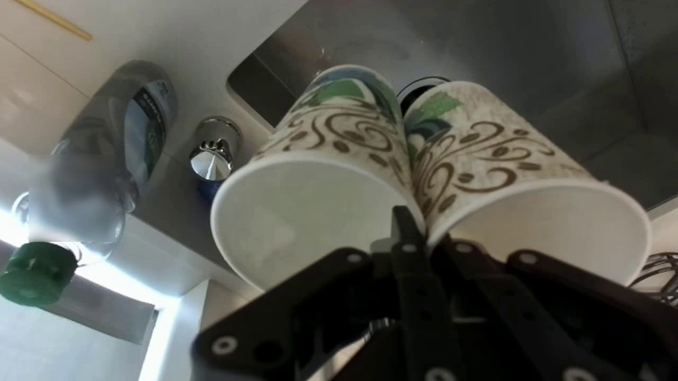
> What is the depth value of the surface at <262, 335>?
Approximately 0.088 meters.
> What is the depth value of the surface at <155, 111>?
Approximately 0.326 meters.
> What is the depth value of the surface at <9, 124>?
Approximately 0.294 meters.
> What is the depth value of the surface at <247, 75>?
Approximately 0.460 meters.
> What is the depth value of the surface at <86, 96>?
Approximately 0.371 meters.
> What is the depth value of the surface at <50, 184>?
Approximately 0.250 meters.
